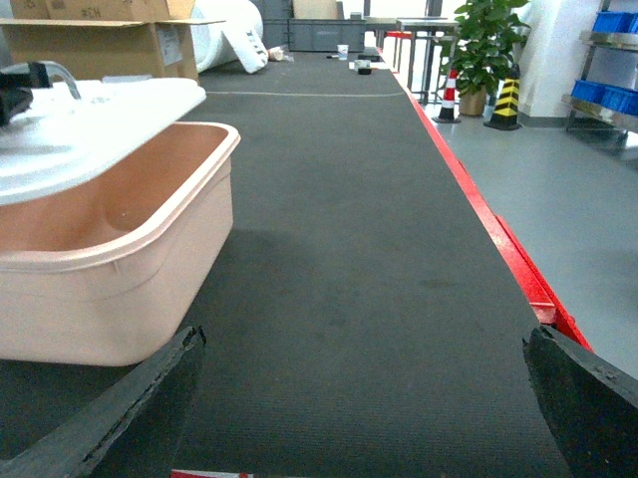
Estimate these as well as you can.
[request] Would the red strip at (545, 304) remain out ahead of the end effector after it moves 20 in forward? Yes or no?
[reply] No.
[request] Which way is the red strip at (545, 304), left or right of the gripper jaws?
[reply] right
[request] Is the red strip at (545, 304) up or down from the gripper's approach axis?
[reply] Down.
